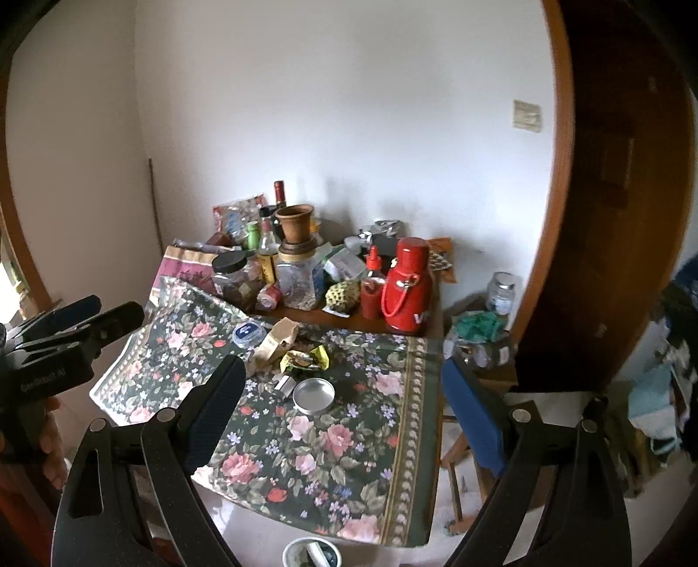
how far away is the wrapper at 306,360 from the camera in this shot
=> About 50 cm
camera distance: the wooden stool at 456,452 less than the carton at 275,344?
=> No
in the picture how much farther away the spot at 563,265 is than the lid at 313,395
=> About 64 cm
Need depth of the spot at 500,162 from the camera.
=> About 60 cm
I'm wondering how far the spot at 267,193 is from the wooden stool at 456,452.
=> About 113 cm
